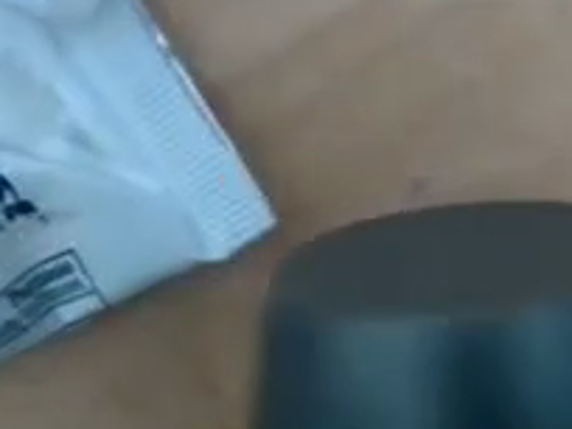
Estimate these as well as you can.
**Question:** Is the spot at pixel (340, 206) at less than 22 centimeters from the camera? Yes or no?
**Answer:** yes

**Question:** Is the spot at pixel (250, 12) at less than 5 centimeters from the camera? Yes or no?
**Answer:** no

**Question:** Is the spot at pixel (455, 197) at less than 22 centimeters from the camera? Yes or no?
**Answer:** yes

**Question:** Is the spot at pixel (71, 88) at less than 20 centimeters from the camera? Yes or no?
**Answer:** yes

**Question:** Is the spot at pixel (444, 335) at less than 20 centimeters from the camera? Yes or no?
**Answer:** yes

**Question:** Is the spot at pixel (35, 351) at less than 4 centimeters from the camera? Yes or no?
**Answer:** no

